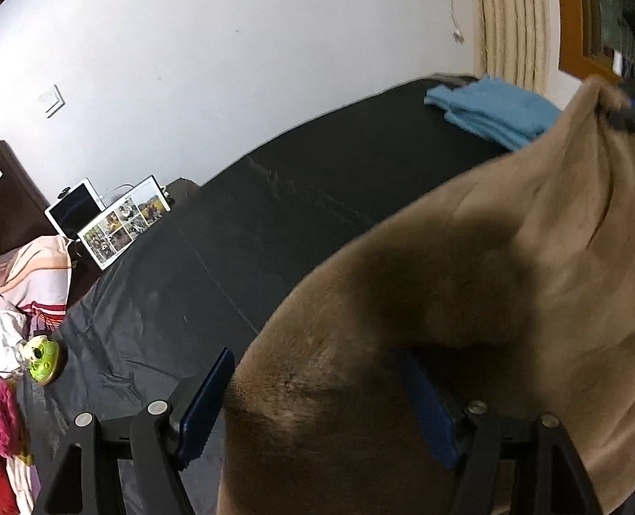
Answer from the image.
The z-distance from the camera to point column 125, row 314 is twenty-eight centimetres.
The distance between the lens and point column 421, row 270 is eleven centimetres.
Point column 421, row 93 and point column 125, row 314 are sixty-seven centimetres apart.
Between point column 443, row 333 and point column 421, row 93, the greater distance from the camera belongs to point column 421, row 93.
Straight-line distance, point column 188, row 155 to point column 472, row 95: eighty-seven centimetres.
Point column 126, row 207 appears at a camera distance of sixty-three centimetres.
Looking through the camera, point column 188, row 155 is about eighty-seven centimetres away.
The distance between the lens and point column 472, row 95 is thirty-eight centimetres.
